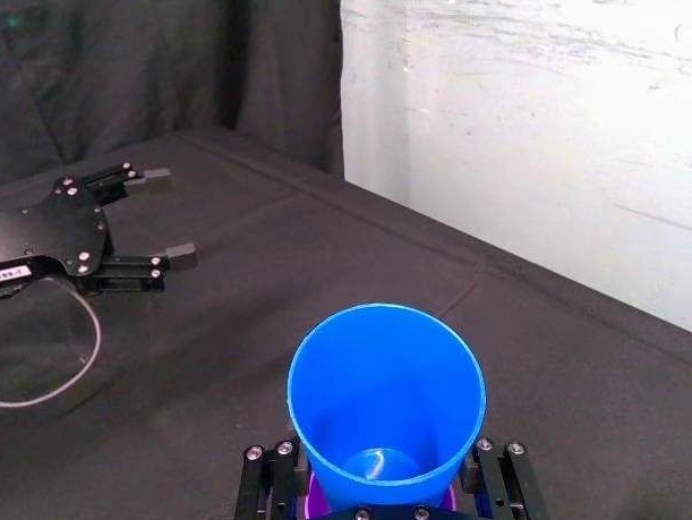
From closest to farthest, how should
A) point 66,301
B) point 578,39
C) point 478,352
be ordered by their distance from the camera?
point 478,352 → point 66,301 → point 578,39

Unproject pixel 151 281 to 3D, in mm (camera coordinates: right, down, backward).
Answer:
(-127, 14, -292)

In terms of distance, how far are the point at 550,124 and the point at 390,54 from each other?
0.318m

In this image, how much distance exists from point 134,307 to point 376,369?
0.319m

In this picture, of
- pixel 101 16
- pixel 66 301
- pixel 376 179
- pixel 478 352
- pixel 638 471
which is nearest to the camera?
pixel 638 471

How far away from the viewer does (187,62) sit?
0.740m

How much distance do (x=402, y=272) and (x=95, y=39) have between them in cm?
57.2

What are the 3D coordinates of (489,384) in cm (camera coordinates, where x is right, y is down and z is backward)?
(10.7, 9.3, -32.8)

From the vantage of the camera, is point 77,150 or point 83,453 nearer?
point 83,453

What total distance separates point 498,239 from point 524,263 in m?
0.363

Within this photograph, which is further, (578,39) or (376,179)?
(376,179)

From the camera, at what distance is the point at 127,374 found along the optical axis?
35.1 cm

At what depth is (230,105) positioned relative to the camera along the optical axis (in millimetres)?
824

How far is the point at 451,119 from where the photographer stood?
2.479 ft

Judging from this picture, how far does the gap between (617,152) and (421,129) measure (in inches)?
13.14

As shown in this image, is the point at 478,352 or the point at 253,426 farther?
the point at 478,352

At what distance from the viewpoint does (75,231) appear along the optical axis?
0.294 metres

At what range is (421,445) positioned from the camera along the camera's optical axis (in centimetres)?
17.9

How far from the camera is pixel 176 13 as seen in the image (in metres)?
0.696

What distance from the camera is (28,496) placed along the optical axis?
0.906 feet

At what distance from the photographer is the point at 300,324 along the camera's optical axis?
1.273ft

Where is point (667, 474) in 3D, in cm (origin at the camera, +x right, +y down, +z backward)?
(19.9, 13.3, -26.8)

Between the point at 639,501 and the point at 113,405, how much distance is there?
35.5cm
